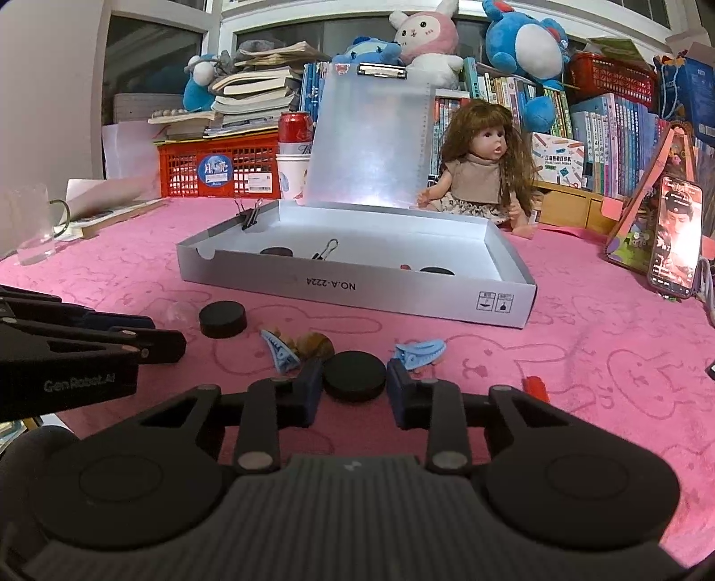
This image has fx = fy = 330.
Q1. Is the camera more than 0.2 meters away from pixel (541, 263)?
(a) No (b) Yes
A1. b

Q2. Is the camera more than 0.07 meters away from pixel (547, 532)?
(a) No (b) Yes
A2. a

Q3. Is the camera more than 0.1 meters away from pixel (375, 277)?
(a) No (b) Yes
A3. b

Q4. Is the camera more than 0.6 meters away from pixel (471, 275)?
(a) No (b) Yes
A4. a

